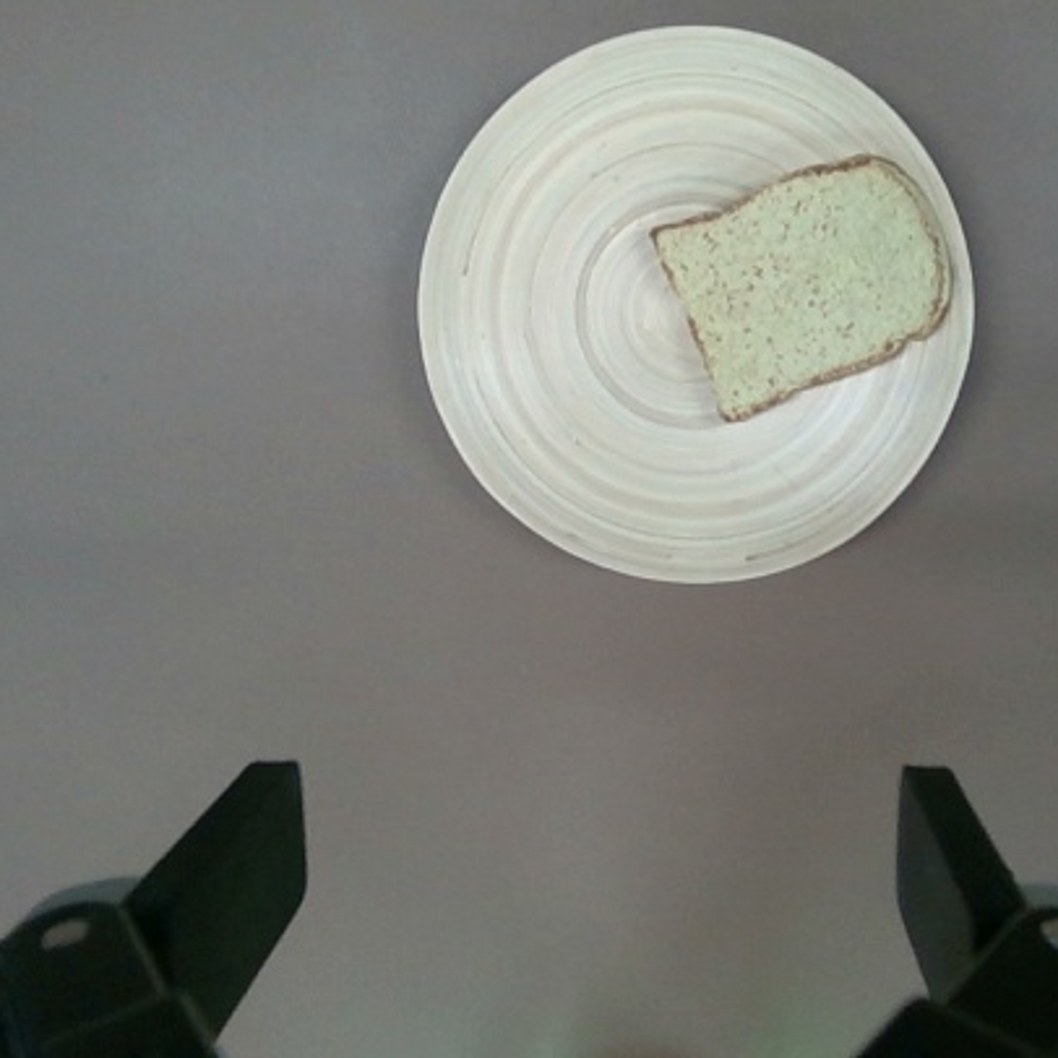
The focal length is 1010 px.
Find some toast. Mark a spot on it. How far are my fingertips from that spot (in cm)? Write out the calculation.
Where the fingertips would meet: pixel (601, 825), depth ≈ 16.4 cm
Toast: pixel (811, 282), depth ≈ 54.2 cm
Ahead = object depth − fingertip depth = 54.2 − 16.4 = 37.8 cm
Right of the fingertips ≈ 8.9 cm
Down from the fingertips ≈ -14.9 cm
Total distance = √(ahead² + right² + down²) = √(37.8² + 8.9² + (-14.9)²) = 41.6 cm
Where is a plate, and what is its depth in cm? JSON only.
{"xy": [556, 329], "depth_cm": 58.2}
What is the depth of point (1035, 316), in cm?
57.9
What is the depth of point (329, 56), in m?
0.576
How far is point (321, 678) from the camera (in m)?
0.645
